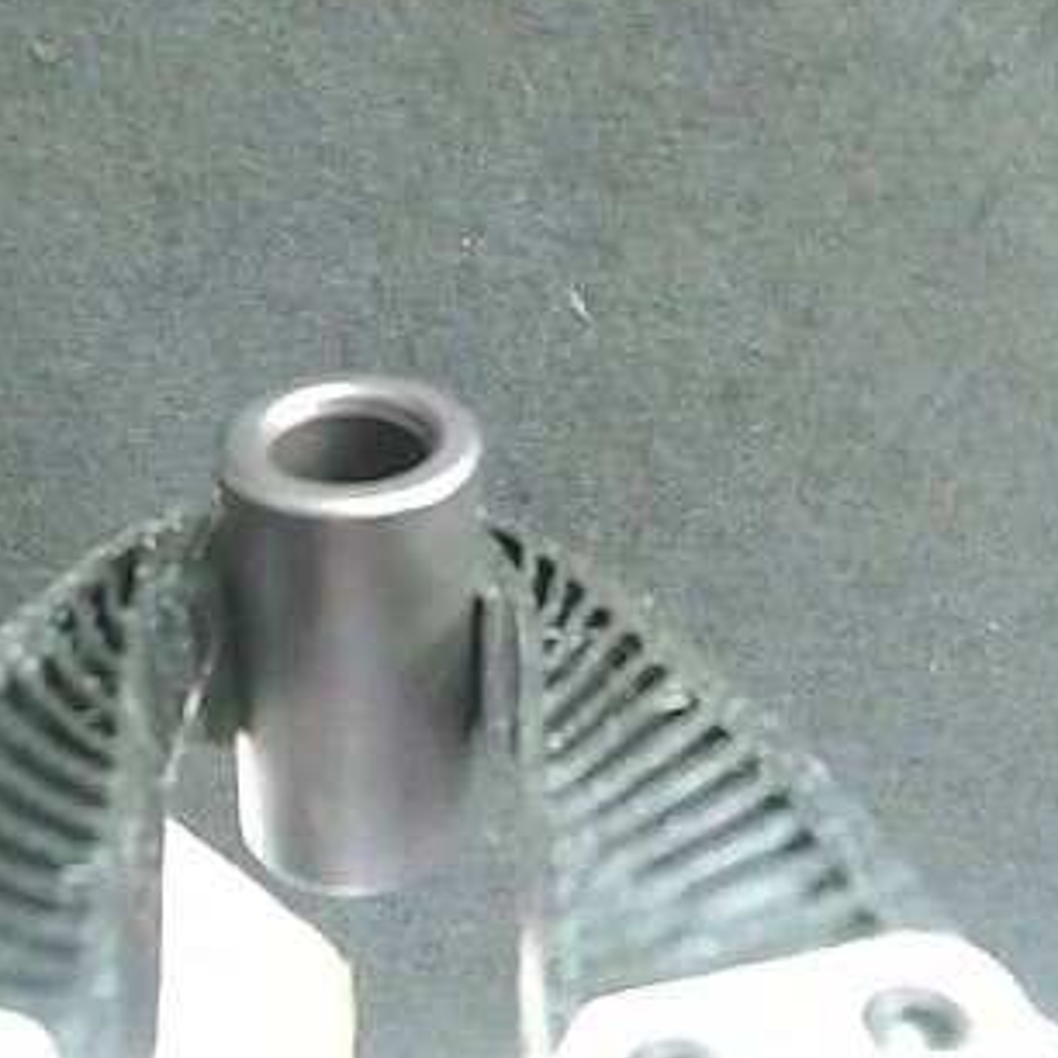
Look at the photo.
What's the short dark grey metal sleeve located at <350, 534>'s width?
Approx. 19 millimeters

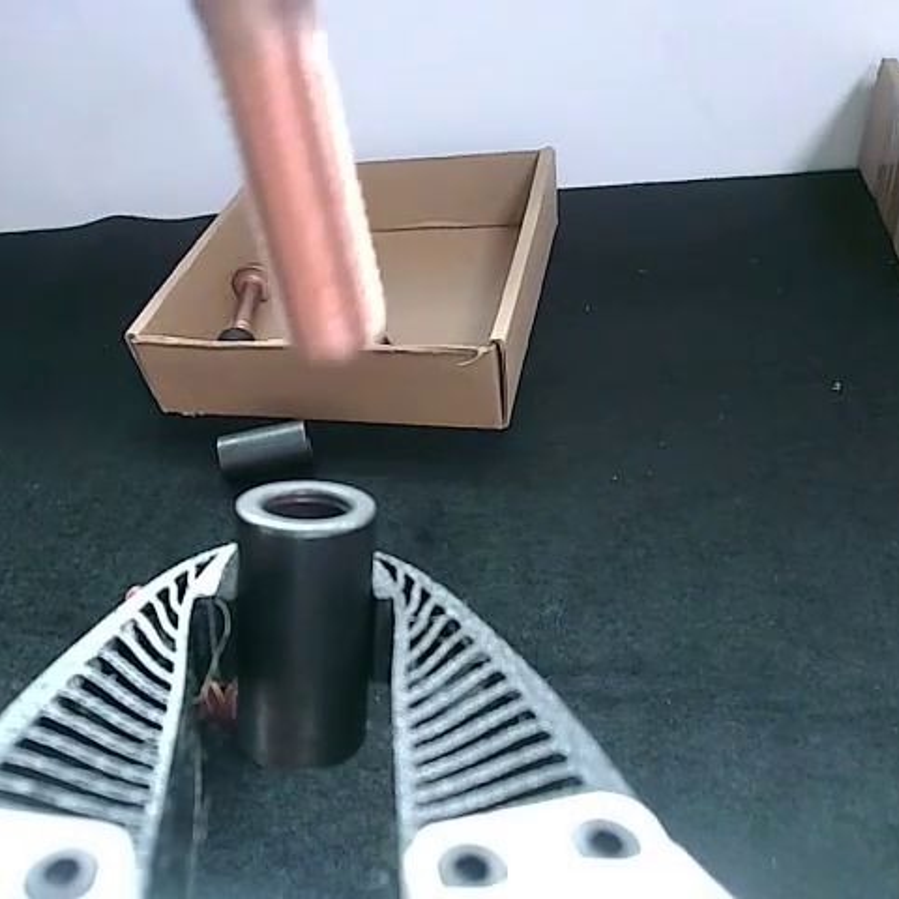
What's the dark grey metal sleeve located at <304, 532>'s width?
Approx. 19 millimeters

